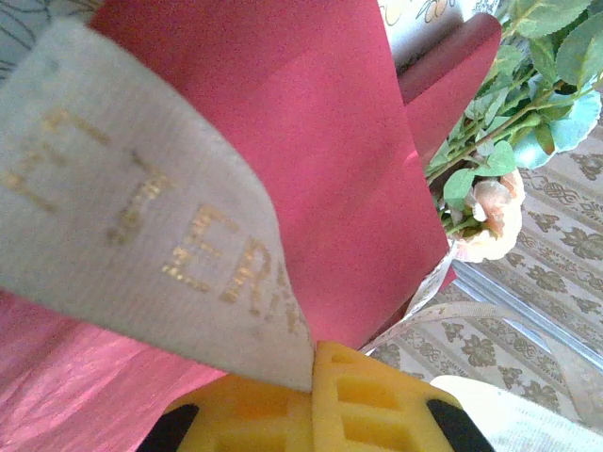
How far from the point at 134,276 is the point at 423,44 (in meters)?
0.17

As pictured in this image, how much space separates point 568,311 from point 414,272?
65.1 cm

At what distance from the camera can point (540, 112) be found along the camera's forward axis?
284mm

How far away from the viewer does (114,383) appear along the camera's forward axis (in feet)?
0.36

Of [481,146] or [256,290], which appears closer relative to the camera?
[256,290]

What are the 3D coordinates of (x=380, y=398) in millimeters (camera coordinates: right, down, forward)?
(15, 34, 72)

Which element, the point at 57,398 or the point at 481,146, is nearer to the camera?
the point at 57,398

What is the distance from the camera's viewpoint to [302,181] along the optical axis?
11.9cm

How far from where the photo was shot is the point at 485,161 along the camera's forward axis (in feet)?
0.95

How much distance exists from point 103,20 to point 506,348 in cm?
88.7

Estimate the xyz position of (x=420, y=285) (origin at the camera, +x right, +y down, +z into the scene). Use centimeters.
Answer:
(7.1, 3.6, 22.6)

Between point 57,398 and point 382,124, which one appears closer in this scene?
point 57,398

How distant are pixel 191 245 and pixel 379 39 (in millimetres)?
83

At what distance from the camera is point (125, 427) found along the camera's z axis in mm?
129

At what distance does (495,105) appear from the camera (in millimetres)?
245

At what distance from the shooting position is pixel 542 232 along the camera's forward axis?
58.9 centimetres

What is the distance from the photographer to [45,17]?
6.4 cm

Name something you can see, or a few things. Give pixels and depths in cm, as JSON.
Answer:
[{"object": "ribbon", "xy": [141, 217], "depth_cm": 5.1}]
